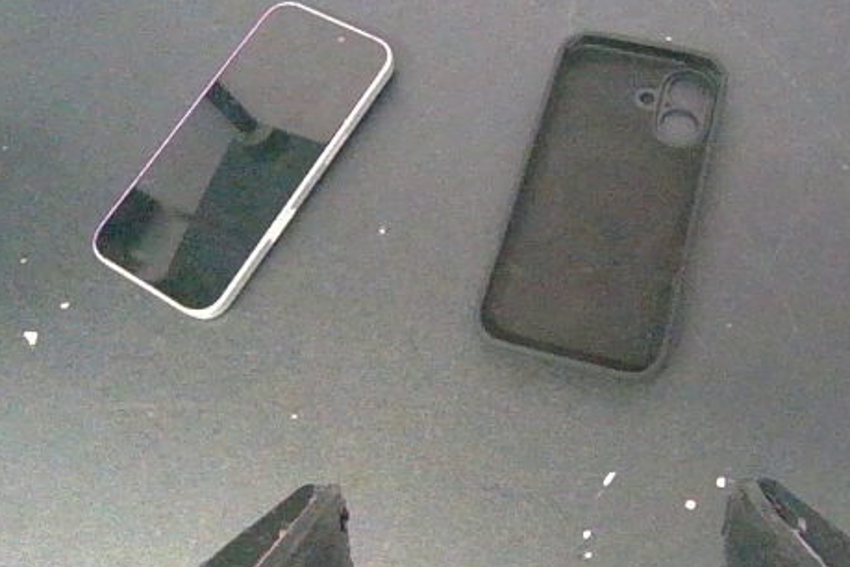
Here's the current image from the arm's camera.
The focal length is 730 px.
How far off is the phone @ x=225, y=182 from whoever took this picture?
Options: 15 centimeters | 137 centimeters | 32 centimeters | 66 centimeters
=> 32 centimeters
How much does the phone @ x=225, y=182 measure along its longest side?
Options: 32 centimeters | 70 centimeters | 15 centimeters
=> 15 centimeters
